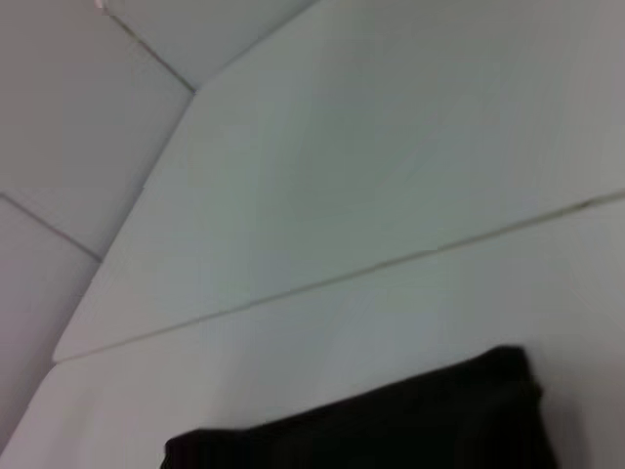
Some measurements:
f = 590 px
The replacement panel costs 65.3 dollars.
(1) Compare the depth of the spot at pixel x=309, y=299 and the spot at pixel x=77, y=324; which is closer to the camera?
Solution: spot at pixel x=309, y=299
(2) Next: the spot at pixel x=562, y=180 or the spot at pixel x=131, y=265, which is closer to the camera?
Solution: spot at pixel x=562, y=180
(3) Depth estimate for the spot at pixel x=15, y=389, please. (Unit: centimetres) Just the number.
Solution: 77.9
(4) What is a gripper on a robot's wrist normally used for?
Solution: A gripper is normally used for grasping and holding objects.
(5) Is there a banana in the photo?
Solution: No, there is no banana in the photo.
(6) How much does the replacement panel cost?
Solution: The replacement panel costs 65.3 dollars.
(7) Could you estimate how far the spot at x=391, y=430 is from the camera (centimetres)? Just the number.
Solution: 32.0
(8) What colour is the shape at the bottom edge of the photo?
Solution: The shape at the bottom edge is black.
